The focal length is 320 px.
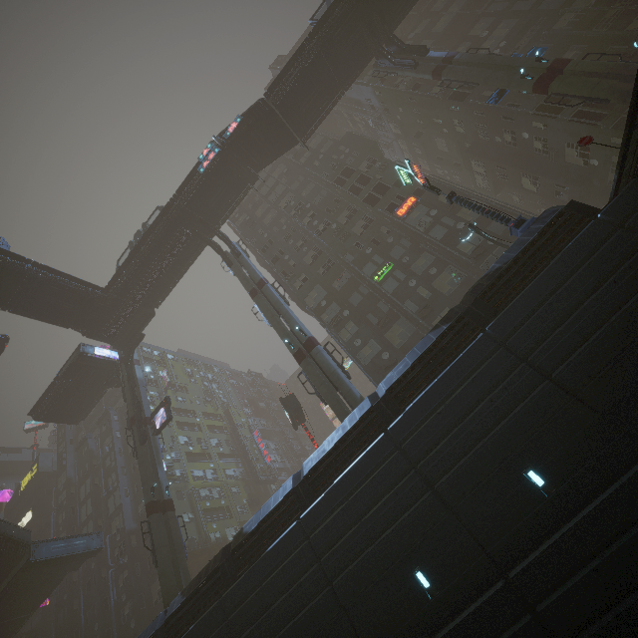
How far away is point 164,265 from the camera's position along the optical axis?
33.8 meters

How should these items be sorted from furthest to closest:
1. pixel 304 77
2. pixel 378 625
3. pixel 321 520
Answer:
1. pixel 304 77
2. pixel 321 520
3. pixel 378 625

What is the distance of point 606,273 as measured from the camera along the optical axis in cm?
1161

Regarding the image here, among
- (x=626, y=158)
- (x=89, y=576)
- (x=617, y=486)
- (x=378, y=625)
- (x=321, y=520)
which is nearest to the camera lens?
(x=617, y=486)

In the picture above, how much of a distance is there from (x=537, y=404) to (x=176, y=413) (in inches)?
2191

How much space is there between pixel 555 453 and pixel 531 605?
467cm

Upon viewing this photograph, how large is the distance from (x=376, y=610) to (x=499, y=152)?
3732 centimetres

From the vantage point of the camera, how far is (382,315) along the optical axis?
29.3m

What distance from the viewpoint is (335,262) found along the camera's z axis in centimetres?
3500

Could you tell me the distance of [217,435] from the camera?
56094 millimetres

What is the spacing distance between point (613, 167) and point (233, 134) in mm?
32651

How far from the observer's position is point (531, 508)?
35.1 feet

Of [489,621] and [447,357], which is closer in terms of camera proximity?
[489,621]

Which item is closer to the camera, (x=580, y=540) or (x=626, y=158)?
(x=580, y=540)

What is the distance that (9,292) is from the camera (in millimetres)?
28656

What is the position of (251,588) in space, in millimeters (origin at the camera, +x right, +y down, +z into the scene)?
(-3171, 12706, 15031)

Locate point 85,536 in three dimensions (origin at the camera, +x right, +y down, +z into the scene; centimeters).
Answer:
(-2312, 2154, 3155)

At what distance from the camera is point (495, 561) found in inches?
422

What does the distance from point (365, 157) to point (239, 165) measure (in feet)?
49.2

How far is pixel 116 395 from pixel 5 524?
81.7 feet

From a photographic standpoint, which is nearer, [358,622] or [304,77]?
[358,622]

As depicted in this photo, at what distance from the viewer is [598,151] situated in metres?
24.3

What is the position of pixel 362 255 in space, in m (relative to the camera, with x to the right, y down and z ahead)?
(4.24, -6.19, 31.17)
